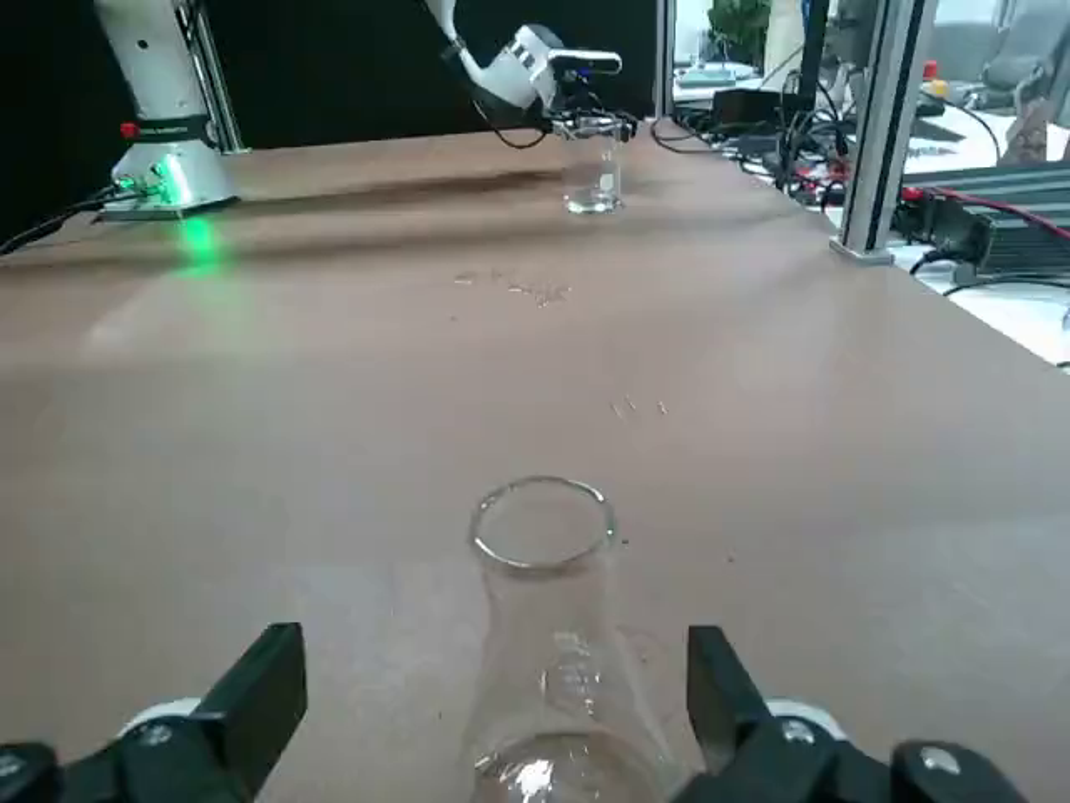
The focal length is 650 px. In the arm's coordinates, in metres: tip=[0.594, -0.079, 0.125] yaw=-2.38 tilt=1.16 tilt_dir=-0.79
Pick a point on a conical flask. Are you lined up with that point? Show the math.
Conical flask: pixel (544, 671)
Going straight down, the gripper lands: below the picture
Error right in the picture ≈ 0.005 m
Error up in the picture ≈ 0.082 m
Picture right, in the arm's axes = (cos(yaw), sin(yaw)) = (cos(-2.38), sin(-2.38)) = (-0.724, -0.690)
Picture up, in the arm's axes = (-sin(yaw), cos(yaw)) = (0.690, -0.724)
Move = error right × picture right + error up × picture up = 0.005 × (-0.724, -0.690) + 0.082 × (0.690, -0.724) = (0.053, -0.063) m
Target = tip + move = (0.594, -0.079) + (0.053, -0.063) = (0.647, -0.142) m
Length of the move = √(0.053² + (-0.063)²) = 0.082 m
Lined up (within 0.02 m)? 0.082 ≥ 0.02, so no
